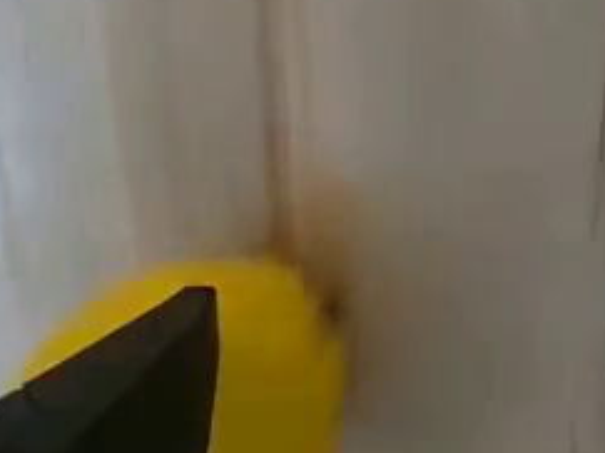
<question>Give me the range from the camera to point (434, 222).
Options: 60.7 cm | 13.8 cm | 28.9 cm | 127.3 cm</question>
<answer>13.8 cm</answer>
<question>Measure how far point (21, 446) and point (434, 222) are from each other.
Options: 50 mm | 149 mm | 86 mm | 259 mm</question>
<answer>86 mm</answer>
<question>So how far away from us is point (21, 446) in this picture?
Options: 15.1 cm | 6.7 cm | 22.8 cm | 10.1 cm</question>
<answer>6.7 cm</answer>
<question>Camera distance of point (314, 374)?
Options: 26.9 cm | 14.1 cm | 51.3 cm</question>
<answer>14.1 cm</answer>
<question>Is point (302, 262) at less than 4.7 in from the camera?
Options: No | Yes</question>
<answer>No</answer>
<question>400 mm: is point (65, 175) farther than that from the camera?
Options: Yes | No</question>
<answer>No</answer>
